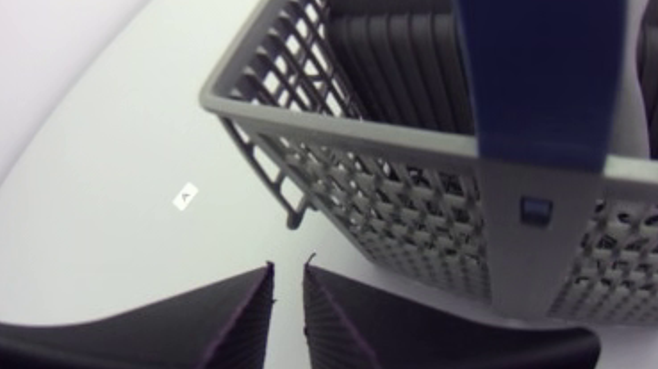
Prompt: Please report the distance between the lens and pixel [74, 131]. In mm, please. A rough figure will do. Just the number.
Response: 394

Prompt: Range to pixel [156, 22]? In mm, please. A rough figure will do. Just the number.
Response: 449

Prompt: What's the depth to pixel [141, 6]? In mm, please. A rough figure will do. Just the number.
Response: 521

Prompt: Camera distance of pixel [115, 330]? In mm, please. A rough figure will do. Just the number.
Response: 48

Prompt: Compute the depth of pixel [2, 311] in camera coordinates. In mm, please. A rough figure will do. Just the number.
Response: 290

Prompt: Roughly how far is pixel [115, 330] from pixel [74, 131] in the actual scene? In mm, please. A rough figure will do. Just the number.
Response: 441

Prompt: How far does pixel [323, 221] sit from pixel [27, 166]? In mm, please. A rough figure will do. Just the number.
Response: 440

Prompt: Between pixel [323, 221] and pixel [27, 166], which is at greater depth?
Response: pixel [27, 166]

